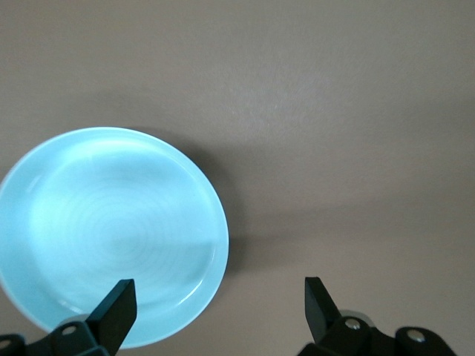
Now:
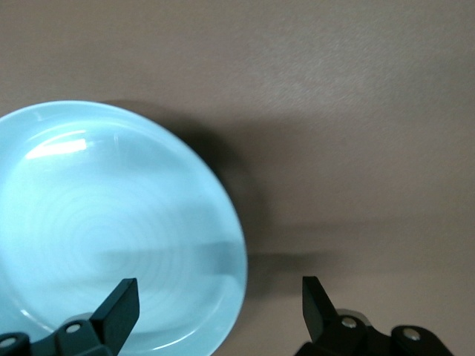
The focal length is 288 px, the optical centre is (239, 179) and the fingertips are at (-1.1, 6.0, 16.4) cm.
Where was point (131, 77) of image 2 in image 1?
[148, 111]
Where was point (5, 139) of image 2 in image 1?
[46, 156]
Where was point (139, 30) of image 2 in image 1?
[154, 79]
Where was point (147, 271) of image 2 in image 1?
[151, 253]
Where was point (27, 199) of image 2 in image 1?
[59, 199]
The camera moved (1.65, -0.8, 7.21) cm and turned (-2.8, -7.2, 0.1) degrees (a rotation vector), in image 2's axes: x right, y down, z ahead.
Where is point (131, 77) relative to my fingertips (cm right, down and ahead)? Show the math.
Same point in image 1: (148, 111)
Lens distortion: small
Corrected for the turn = (148, 111) rotated by (2.8, 7.2, -0.1) degrees = (185, 98)
Shift in x = 185 - 131 = 54 px
Pixels from centre = 185 - 239 = -54 px
Depth = (focal length * move right - pixels from centre * move ahead) / shift = (288 * 1.65 - (-54) * 7.21) / 54 = (475.2 - (-389.34)) / 54 = 864.54 / 54 = 16.0 cm
Right of the camera = (x - centre x) * depth / focal length = (131 - 239) * 16.0 / 288 = -6.0 cm
Down from the camera = (y - centre y) * depth / focal length = (77 - 179) * 16.0 / 288 = -5.7 cm
Offset = (right, down, depth) - fingertips = (-6.0, -5.7, 16.0) - (-1.1, 6.0, 16.4) = (-4.9, -11.7, -0.4) cm
Between the fingers? no
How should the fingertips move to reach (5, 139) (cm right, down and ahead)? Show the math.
Same point in image 1: (46, 156)
Lens distortion: small
Corrected for the turn = (46, 156) rotated by (2.8, 7.2, -0.1) degrees = (94, 144)
Shift in x = 94 - 5 = 89 px
Pixels from centre = 94 - 239 = -145 px
Depth = (focal length * move right - pixels from centre * move ahead) / shift = (288 * 1.65 - (-145) * 7.21) / 89 = (475.2 - (-1045.45)) / 89 = 1520.65 / 89 = 17.1 cm
Right of the camera ~ -14.1 cm
Down from the camera ~ -2.4 cm
Offset = (right, down, depth) - fingertips = (-14.1, -2.4, 17.1) - (-1.1, 6.0, 16.4) = (-13.0, -8.4, 0.7) cm
Between the fingers? no
